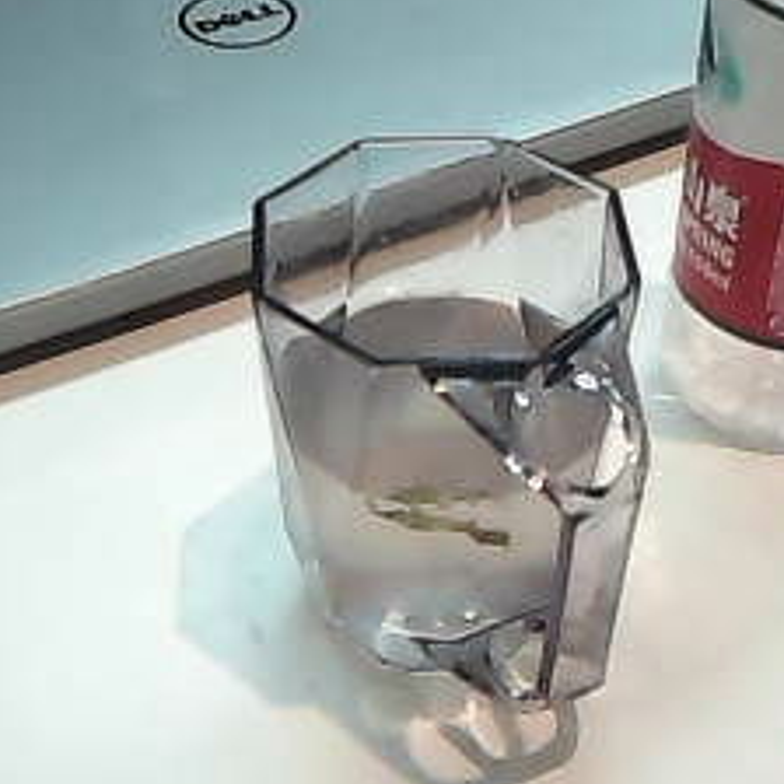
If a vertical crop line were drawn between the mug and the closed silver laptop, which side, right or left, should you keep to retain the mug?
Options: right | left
right
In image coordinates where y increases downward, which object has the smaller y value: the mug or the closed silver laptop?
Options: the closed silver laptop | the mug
the closed silver laptop
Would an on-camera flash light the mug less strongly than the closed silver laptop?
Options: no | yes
no
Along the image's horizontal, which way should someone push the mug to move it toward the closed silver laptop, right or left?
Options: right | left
left
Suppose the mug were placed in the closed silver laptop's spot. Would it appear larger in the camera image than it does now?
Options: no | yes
no
